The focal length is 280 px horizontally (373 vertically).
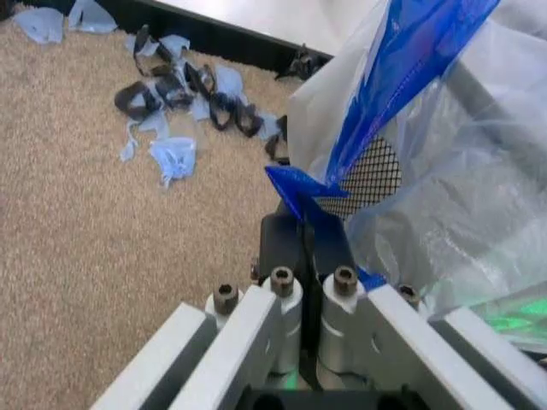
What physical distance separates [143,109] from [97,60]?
0.09 m

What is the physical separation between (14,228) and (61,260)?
50 millimetres

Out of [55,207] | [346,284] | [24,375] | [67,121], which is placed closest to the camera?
[346,284]

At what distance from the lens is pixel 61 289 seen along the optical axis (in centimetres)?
27.4

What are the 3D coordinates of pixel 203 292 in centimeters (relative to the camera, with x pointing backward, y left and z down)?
(-32.9, 8.1, 7.8)

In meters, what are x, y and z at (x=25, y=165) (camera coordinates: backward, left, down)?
(-0.307, 0.275, -0.033)

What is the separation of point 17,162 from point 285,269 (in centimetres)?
36.2

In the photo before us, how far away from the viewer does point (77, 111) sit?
360mm

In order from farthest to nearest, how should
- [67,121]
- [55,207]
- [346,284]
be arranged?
[67,121] → [55,207] → [346,284]

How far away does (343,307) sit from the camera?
8.2 centimetres

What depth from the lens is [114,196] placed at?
0.33 m

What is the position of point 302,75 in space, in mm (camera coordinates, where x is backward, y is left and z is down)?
(-549, -59, -192)

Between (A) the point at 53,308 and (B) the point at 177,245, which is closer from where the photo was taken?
(A) the point at 53,308

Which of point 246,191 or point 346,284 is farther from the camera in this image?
point 246,191

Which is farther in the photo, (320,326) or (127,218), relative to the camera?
(127,218)

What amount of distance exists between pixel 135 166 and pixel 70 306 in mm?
144

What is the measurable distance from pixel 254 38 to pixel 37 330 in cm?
43.5

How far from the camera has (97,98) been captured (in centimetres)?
38.1

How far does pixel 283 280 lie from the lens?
8.7 centimetres

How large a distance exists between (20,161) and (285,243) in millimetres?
351

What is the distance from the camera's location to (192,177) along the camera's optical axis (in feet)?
1.26

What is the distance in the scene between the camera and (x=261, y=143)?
0.45 m

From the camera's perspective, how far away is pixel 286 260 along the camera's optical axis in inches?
3.90
